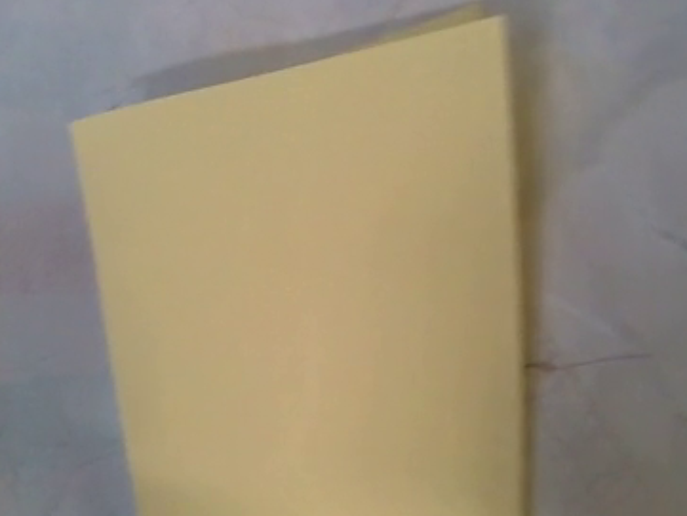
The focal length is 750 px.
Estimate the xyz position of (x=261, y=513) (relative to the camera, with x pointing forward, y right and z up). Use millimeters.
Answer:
(141, -16, -50)

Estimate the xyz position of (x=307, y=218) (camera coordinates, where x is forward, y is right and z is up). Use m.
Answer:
(0.128, -0.006, 0.006)

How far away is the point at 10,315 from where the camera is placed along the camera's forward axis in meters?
0.24

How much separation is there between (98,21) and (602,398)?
152 millimetres

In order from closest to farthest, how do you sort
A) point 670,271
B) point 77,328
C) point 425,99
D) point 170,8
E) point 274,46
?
point 670,271 < point 425,99 < point 274,46 < point 170,8 < point 77,328

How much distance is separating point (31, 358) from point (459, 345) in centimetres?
16.4

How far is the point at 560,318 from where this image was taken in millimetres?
97

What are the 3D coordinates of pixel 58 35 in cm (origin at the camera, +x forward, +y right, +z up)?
(20.4, -7.6, 5.9)

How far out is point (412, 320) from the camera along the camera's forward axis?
114 millimetres

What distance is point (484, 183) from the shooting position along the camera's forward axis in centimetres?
10.4

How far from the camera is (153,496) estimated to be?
16.7cm

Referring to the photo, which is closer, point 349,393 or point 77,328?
point 349,393

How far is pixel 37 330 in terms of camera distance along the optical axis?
0.730ft

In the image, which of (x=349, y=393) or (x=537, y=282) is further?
(x=349, y=393)

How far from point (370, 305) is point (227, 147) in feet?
0.14

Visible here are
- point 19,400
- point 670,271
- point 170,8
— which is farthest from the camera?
point 19,400

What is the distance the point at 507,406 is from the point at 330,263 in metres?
0.04

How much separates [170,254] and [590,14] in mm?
92

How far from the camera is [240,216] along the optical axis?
0.14 metres

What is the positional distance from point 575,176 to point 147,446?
11.5 cm

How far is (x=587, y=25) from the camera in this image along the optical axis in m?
0.09

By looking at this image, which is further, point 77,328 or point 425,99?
point 77,328

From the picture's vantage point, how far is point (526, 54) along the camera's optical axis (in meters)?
0.10
